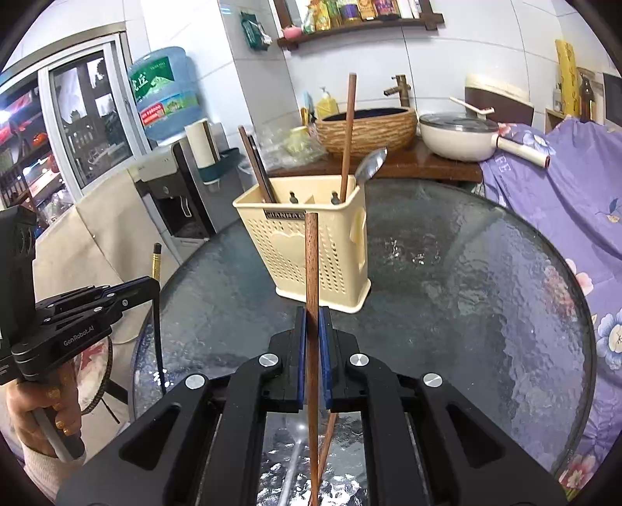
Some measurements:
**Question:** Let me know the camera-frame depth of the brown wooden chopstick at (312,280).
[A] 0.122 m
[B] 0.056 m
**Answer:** A

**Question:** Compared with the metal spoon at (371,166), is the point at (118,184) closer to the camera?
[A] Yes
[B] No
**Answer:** B

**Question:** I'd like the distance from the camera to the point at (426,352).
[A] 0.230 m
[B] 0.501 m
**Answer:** A

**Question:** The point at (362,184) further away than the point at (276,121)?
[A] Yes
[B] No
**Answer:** B

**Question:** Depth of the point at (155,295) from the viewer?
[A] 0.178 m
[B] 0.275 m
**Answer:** A

